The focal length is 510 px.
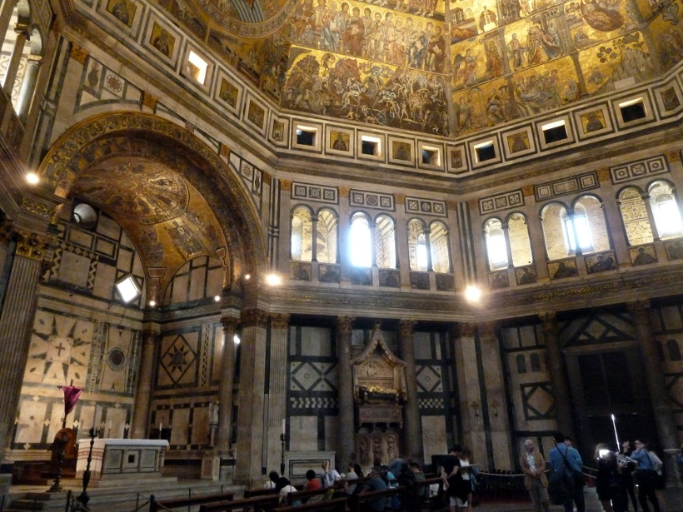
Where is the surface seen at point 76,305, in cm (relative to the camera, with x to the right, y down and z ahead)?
(-1007, 187, 1936)

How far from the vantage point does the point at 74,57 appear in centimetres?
1383

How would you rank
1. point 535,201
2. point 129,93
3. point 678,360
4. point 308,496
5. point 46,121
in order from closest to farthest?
1. point 308,496
2. point 46,121
3. point 129,93
4. point 678,360
5. point 535,201

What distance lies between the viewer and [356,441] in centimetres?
1916

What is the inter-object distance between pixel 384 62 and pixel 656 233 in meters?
13.7

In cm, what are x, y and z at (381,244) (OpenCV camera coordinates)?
(180, -52, 2278)

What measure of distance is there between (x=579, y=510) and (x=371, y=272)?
13.1 m

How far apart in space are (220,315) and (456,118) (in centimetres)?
1459

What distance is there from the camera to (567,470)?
30.5 ft

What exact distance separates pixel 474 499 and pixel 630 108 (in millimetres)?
16817

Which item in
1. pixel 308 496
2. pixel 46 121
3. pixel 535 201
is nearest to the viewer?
pixel 308 496

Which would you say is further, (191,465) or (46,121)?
(191,465)

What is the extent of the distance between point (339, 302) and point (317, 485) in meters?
9.76

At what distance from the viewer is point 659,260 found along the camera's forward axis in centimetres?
1894

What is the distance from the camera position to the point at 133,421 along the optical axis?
68.1 feet

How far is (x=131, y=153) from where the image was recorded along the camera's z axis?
16.3 metres

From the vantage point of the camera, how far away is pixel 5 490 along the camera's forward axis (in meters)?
10.2

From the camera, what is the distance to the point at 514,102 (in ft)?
77.7

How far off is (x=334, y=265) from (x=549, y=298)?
8.71m

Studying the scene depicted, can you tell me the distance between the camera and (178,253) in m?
22.5

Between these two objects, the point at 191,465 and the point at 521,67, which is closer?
the point at 191,465

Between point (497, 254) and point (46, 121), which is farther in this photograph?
point (497, 254)

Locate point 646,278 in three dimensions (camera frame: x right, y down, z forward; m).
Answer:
(11.28, 0.83, 18.84)
